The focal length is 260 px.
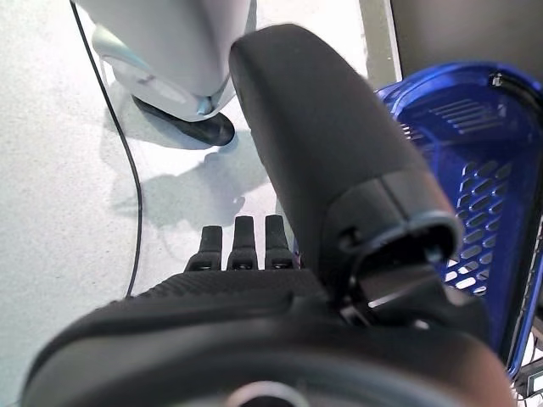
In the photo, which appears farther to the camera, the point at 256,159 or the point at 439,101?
the point at 256,159

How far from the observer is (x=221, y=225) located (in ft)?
1.862

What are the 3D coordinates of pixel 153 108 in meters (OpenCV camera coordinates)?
(-0.218, -0.171, 0.492)

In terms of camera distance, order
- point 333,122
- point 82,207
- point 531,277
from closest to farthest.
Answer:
point 333,122 → point 531,277 → point 82,207

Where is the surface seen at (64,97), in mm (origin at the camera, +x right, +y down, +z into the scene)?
(-371, -187, 472)

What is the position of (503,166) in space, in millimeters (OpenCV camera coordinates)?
(350, -48, 383)

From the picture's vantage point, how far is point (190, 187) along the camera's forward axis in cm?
54.3

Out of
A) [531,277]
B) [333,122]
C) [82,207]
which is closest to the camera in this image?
[333,122]

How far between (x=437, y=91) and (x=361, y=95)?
30.1 cm

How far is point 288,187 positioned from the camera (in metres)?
0.070

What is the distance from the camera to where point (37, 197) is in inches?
18.97

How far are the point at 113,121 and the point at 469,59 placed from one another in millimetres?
670

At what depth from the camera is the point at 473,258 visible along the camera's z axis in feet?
1.405

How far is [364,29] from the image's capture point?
23.01 inches

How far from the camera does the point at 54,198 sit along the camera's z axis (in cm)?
48.9

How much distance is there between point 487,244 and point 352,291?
0.486m

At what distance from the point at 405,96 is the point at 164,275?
0.531m

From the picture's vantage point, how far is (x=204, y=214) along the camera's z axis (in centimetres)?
55.7

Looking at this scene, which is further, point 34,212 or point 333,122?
point 34,212

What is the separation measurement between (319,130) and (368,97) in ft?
0.058

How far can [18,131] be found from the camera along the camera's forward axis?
46.1cm

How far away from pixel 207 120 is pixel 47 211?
0.348 meters
